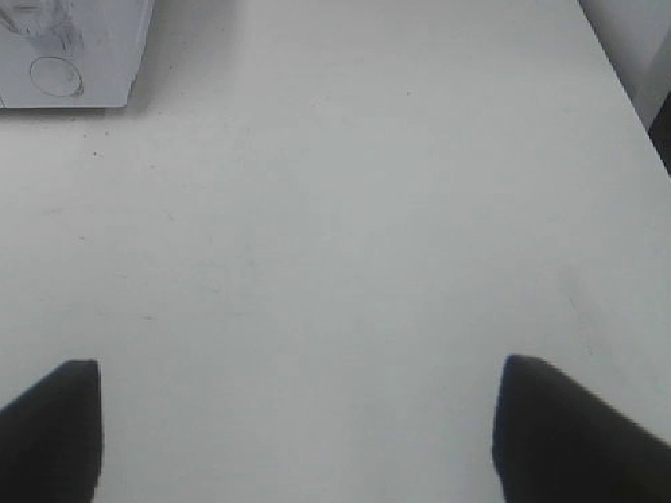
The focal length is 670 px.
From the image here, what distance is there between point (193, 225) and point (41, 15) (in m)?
0.166

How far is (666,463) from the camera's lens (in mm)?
86

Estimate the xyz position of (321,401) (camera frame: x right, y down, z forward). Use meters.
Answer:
(-0.008, 0.083, 0.379)

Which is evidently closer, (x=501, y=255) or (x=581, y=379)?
(x=581, y=379)

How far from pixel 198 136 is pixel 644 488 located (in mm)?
467

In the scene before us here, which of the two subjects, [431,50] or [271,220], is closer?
[271,220]

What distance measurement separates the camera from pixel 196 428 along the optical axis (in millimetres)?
366

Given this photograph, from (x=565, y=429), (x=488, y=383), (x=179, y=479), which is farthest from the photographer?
(x=488, y=383)

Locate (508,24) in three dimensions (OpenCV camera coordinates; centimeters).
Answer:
(15.7, -20.6, 61.8)

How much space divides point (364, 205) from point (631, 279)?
0.176 meters

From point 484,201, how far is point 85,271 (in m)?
0.275

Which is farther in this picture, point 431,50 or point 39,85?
point 431,50

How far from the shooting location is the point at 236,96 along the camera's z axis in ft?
1.781

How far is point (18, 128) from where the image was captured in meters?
0.510

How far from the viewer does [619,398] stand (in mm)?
389

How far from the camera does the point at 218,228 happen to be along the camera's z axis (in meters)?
0.454

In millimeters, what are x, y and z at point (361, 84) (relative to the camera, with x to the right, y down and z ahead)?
(22, -139, 558)

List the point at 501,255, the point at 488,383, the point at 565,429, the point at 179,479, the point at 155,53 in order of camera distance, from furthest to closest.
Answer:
the point at 155,53, the point at 501,255, the point at 488,383, the point at 179,479, the point at 565,429

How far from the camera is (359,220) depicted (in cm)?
46.3

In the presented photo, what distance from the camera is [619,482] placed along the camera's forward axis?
8.5cm

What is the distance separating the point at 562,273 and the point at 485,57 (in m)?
0.232

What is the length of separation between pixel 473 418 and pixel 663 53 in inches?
13.97

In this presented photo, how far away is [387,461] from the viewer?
359 millimetres
